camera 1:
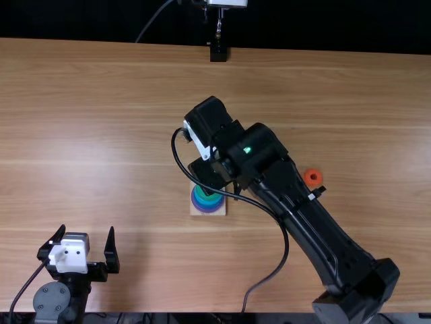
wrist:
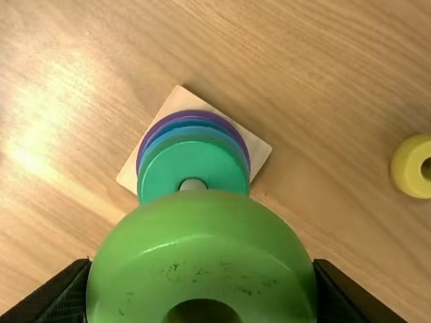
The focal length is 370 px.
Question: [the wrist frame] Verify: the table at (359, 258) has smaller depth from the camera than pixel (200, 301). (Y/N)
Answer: N.

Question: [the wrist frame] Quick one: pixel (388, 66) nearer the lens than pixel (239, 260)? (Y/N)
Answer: N.

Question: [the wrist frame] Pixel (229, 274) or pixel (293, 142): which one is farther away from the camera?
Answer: Pixel (293, 142) is deeper.

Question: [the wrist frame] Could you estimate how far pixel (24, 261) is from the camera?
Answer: 29.2 centimetres or so.

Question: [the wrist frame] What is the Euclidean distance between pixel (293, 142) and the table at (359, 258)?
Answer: I'd say 11.3 centimetres.

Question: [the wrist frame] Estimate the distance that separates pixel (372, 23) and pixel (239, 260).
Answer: About 25.8 centimetres apart.

